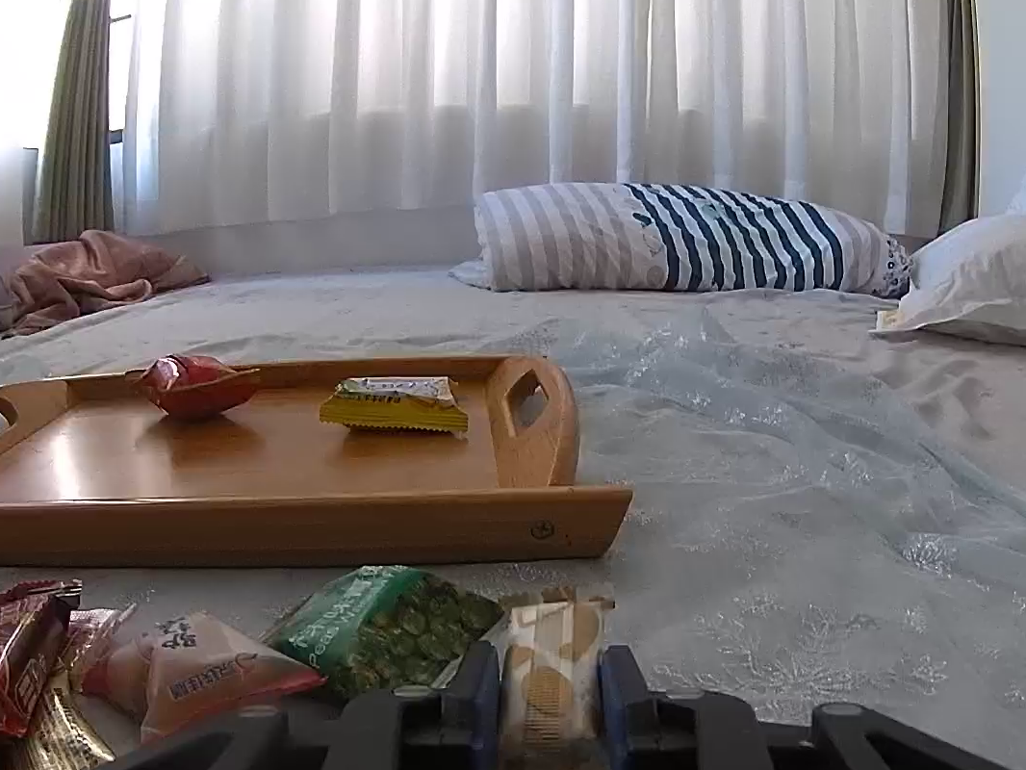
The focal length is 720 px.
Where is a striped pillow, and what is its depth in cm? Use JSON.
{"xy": [625, 234], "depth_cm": 123.9}
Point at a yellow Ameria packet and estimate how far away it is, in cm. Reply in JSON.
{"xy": [422, 403], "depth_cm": 36.4}
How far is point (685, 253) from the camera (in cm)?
125.6
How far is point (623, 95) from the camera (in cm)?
154.5
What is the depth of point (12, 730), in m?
0.112
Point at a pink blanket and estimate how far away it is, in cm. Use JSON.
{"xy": [68, 291], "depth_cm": 100.9}
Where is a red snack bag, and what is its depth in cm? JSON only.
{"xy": [192, 386], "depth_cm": 36.2}
